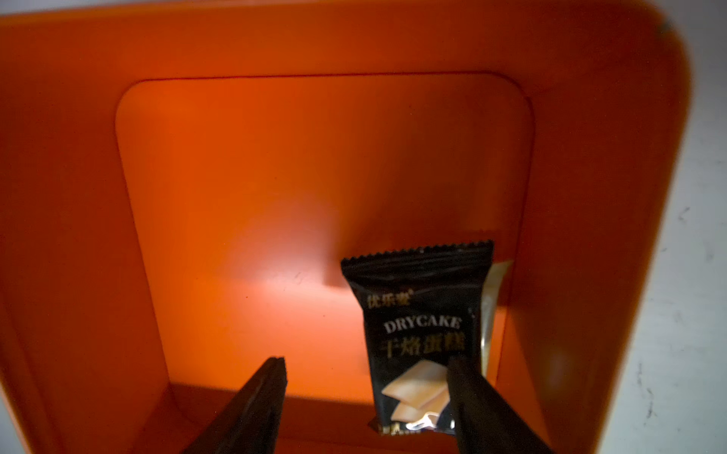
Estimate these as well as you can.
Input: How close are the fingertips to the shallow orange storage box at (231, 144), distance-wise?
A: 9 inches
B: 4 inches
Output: B
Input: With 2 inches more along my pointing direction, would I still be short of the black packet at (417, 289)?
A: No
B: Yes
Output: A
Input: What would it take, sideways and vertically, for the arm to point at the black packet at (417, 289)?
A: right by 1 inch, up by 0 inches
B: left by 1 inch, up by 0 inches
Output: A
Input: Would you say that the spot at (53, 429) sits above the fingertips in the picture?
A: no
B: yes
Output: A
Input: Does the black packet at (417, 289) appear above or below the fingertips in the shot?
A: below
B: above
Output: B
